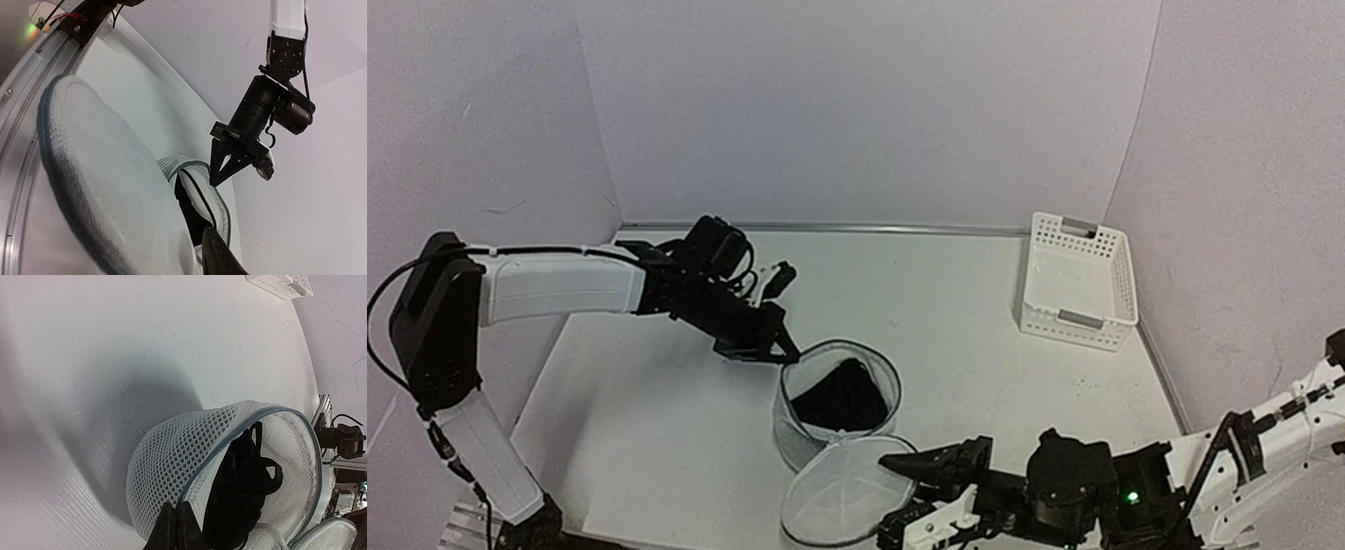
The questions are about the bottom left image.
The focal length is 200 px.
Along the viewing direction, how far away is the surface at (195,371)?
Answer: 24.5 cm.
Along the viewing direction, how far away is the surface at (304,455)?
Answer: 16.3 cm.
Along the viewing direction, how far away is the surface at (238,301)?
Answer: 30.6 cm.
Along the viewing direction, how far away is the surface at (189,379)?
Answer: 23.9 cm.
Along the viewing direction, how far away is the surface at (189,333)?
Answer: 24.0 cm.
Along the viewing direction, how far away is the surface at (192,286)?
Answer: 24.7 cm.
